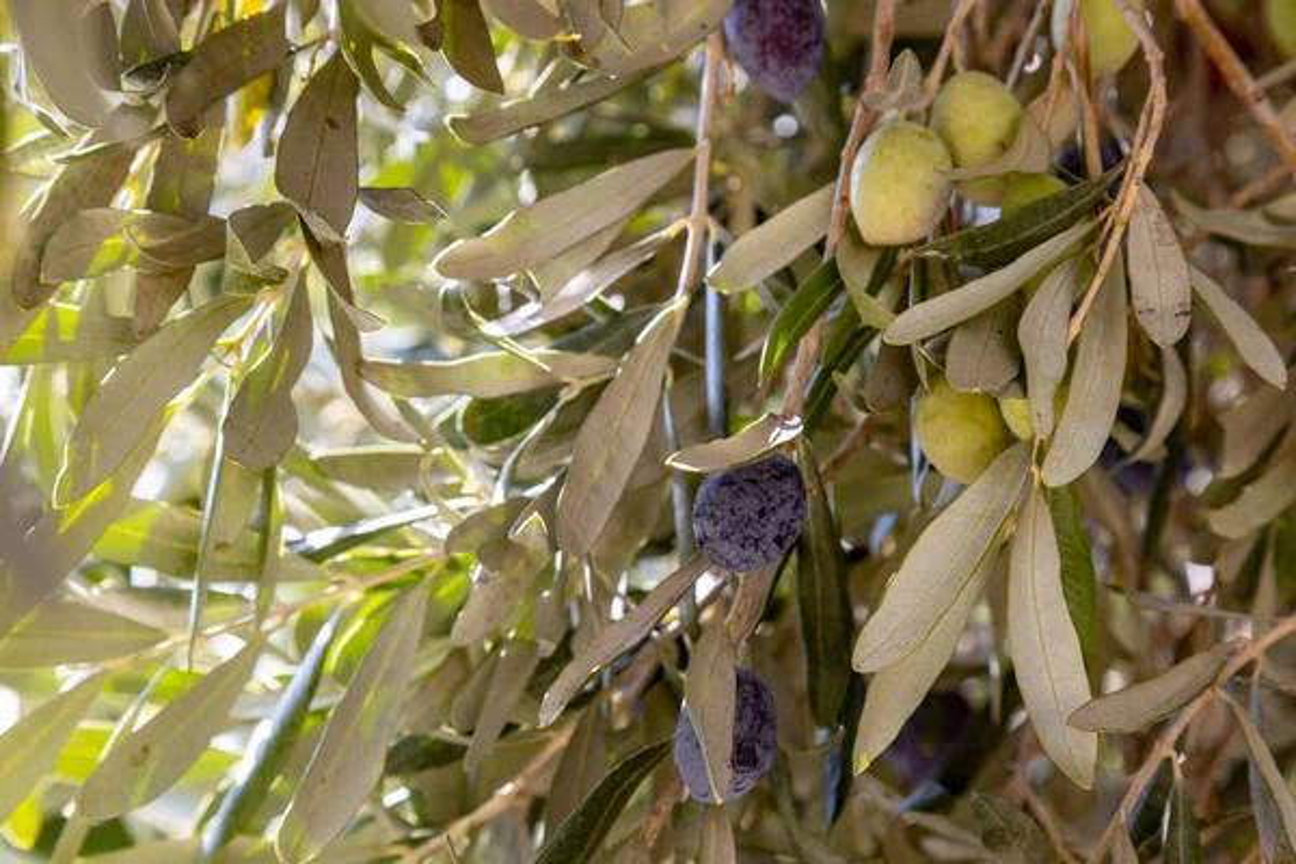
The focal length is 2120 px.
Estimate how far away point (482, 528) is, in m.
0.376
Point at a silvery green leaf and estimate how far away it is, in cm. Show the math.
Location: (942, 564)
Edge pixels: (862, 670), (1029, 446)
Size in the image = sqrt((1029 - 862)**2 + (670 - 446)**2) = 279 px
Real size ~ 4.5 cm
Depth = focal length * real size / size in the image = 2120 * 4.5 / 279 = 34.2 cm
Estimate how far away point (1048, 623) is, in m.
0.349
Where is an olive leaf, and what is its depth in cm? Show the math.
Location: (1048, 644)
Edge pixels: (1027, 497), (1078, 785)
Size in the image = sqrt((1078 - 1027)**2 + (785 - 497)**2) = 292 px
Real size ~ 4.8 cm
Depth = focal length * real size / size in the image = 2120 * 4.8 / 292 = 34.8 cm
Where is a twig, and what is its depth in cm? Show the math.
Location: (700, 169)
Edge pixels: (687, 292), (716, 33)
Size in the image = sqrt((716 - 687)**2 + (292 - 33)**2) = 261 px
Real size ~ 4.8 cm
Depth = focal length * real size / size in the image = 2120 * 4.8 / 261 = 39.0 cm
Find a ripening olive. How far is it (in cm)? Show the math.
Location: (746, 741)
Edge pixels: (690, 793), (772, 696)
Size in the image = sqrt((772 - 690)**2 + (793 - 696)**2) = 127 px
Real size ~ 2.2 cm
Depth = focal length * real size / size in the image = 2120 * 2.2 / 127 = 36.7 cm
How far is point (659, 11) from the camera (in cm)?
38.2
